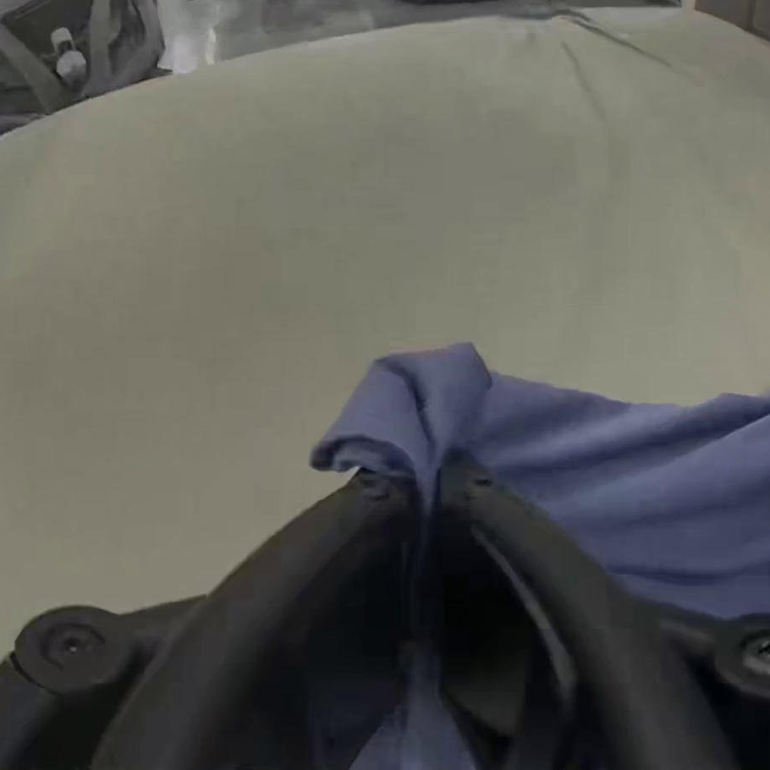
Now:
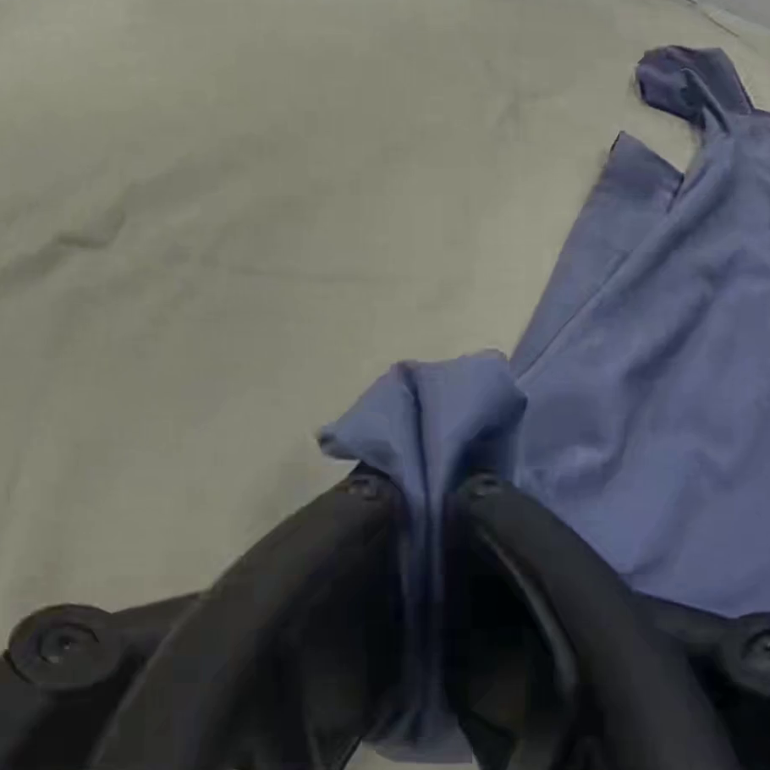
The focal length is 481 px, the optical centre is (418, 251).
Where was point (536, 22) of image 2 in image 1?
[403, 190]
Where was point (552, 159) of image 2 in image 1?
hidden
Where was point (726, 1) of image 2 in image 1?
out of view
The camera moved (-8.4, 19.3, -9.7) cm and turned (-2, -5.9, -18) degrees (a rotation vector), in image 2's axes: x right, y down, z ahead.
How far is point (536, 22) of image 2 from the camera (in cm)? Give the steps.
In image 1: (403, 190)
Lens distortion: too large to triangulate
Depth by eye ≈ 48.1 cm
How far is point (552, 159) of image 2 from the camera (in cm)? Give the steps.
In image 1: hidden, so can't triangulate
Depth by eye ≈ 28.4 cm
